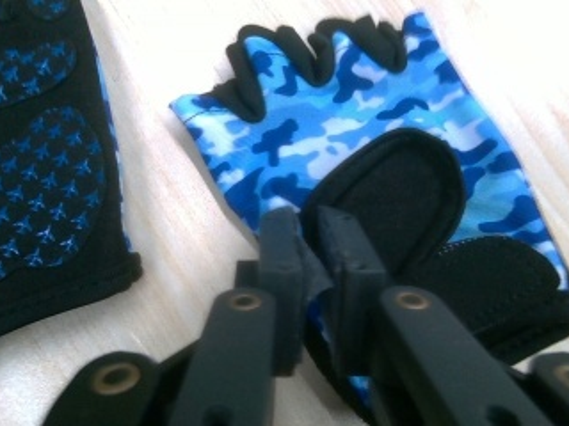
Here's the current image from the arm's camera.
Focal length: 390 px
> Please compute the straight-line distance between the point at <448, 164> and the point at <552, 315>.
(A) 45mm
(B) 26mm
A
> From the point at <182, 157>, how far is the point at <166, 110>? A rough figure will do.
17mm
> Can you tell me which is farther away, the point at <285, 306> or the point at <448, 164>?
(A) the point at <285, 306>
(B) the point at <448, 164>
B
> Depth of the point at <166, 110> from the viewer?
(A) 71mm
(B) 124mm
B
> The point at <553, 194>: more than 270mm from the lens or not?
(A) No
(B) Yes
A
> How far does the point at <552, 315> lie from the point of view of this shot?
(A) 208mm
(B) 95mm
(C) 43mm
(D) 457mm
B
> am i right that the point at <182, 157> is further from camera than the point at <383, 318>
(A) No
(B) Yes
B
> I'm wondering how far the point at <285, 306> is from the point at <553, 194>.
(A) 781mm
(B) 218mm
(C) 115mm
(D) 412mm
C
